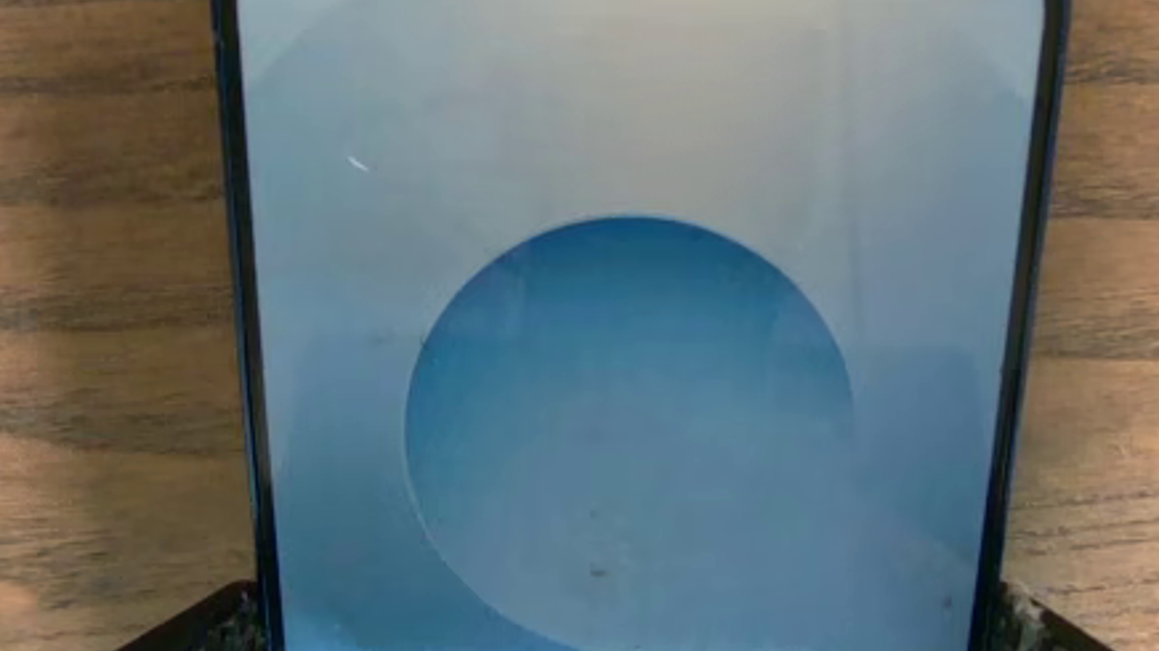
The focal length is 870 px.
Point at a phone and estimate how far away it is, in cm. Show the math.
Pixel: (641, 123)
Edge pixels: (240, 350), (1024, 350)
Span in the image = 1024 - 240 = 784 px
Real span: about 7.4 cm
Depth = focal length * real span / span in the image = 870 * 7.4 / 784 = 8.2 cm
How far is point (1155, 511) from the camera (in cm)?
9.6
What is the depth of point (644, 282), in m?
0.08
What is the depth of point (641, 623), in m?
0.09
